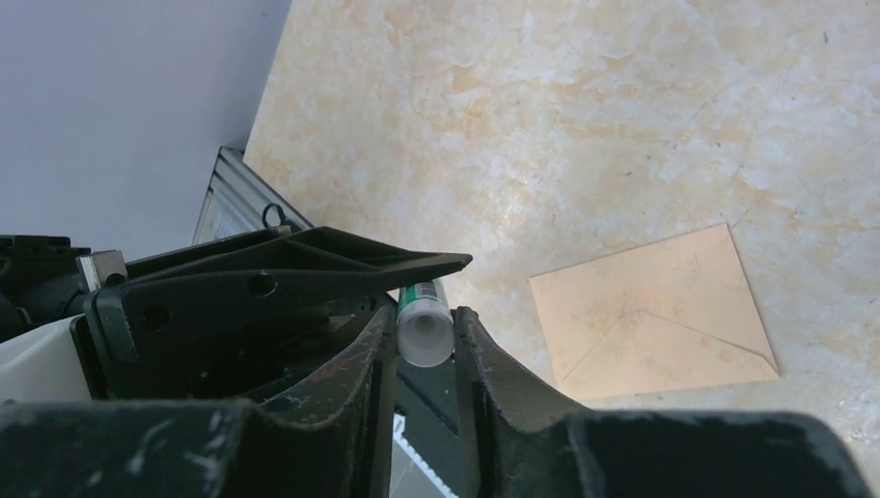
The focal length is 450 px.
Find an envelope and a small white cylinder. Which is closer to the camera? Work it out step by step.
Envelope: pixel (652, 326), depth ≈ 34.9 cm
Small white cylinder: pixel (425, 334), depth ≈ 14.5 cm
Compare the depths: 14.5 < 34.9
Closer to the camera: small white cylinder
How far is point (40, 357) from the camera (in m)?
0.12
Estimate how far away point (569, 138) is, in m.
0.39
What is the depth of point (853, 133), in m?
0.28
